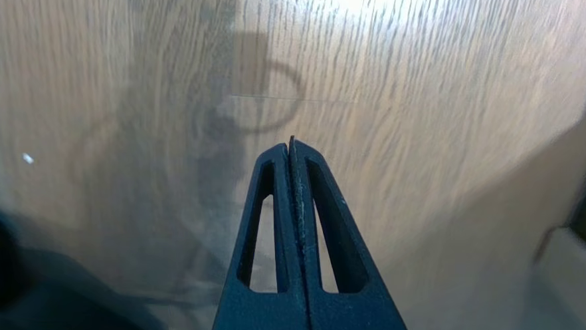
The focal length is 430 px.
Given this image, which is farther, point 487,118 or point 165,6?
point 487,118

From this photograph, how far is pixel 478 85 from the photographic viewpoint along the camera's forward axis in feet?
1.45

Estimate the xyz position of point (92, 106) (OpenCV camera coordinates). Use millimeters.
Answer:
(-209, -61, 424)

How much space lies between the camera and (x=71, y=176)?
452 millimetres

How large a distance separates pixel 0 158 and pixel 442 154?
48.2 centimetres

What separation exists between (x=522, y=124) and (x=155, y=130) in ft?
1.25

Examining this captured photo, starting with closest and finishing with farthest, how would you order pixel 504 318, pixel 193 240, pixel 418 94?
pixel 418 94 < pixel 193 240 < pixel 504 318

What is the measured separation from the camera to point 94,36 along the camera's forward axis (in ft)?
1.30

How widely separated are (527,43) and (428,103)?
0.340 ft

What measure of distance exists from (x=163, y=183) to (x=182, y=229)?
2.37 inches

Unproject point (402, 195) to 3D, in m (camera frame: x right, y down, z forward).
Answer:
(0.118, 0.034, 0.483)

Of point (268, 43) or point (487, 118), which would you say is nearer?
point (268, 43)

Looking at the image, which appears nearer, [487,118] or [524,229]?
[487,118]

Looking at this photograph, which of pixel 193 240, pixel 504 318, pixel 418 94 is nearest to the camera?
pixel 418 94

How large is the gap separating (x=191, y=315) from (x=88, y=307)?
0.425 ft

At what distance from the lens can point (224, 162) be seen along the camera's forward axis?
45.4cm

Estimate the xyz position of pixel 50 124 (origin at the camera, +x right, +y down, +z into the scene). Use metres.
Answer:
(-0.259, -0.044, 0.428)

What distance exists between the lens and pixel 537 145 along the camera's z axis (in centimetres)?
46.9

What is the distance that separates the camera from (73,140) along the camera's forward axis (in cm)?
43.7

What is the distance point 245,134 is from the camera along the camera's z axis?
444 mm

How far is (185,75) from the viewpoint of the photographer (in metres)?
0.42

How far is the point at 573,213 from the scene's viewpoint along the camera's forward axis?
1.640ft

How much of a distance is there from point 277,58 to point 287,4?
0.05 meters
